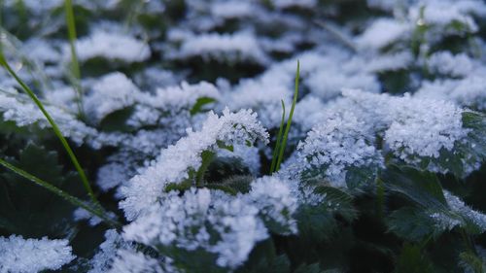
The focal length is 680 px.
Measured from the camera, the green leaf seen at (415, 186) is 0.202 meters away.
The green grass blade seen at (290, 119) is at a depth of 0.198 meters.
